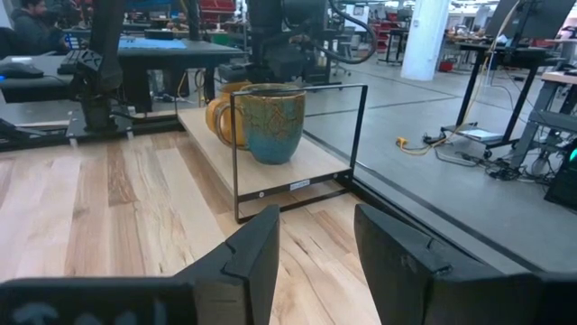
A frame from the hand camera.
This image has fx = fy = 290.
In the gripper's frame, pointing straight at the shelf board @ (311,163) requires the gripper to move down.
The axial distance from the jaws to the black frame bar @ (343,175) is 0.357 m.
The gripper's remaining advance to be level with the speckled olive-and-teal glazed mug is 0.323 m.
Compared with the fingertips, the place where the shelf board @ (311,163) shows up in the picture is higher.
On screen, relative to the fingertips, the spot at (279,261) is lower.
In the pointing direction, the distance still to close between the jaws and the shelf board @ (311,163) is 0.368 m.
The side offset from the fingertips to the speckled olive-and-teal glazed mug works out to 0.034 m left.
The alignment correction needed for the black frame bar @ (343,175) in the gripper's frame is 0.080 m right and 0.135 m down.
